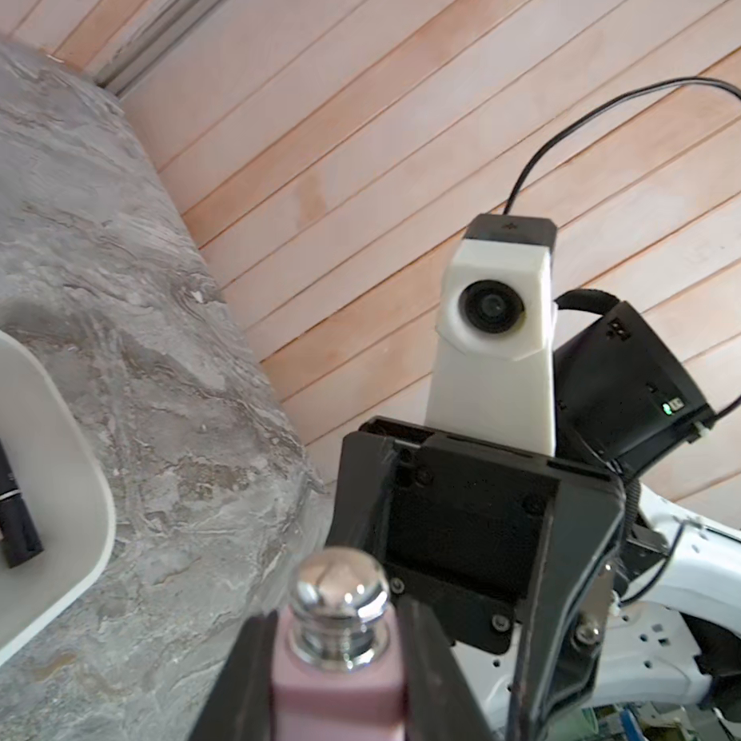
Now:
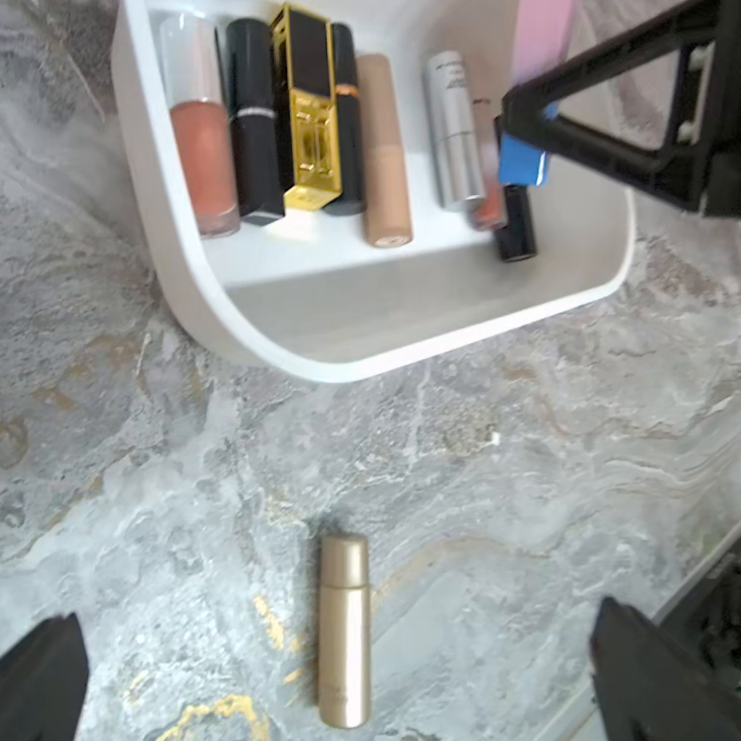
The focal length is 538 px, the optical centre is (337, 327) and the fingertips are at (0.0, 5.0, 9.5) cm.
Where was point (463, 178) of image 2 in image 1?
out of view
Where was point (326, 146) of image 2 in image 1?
out of view
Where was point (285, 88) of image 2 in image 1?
out of view
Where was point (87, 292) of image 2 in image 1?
out of view
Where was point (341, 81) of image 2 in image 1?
out of view
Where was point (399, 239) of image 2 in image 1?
out of view
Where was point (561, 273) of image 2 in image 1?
[74, 554]
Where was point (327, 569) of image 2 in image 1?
out of view
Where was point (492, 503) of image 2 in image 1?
out of view
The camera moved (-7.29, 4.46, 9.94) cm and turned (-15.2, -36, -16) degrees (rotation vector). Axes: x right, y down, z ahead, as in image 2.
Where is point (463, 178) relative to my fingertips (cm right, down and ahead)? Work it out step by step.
Same point in image 1: out of view, so can't triangulate
Estimated depth ≈ 27.7 cm
Right of the camera ≈ 6.5 cm
Down from the camera ≈ -7.2 cm
From the fingertips = (right, down, depth) − fingertips = (6.5, -7.2, 27.7) − (0.0, 5.0, 9.5) = (6.5, -12.2, 18.2) cm
Between the fingers? no
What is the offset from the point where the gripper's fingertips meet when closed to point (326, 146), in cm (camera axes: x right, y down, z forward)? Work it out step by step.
Same point in image 1: out of view, so can't triangulate
Estimated depth ≈ 22.3 cm
Right of the camera ≈ -0.4 cm
Down from the camera ≈ -7.0 cm
From the fingertips = (right, down, depth) − fingertips = (-0.4, -7.0, 22.3) − (0.0, 5.0, 9.5) = (-0.4, -12.0, 12.8) cm
Between the fingers? no
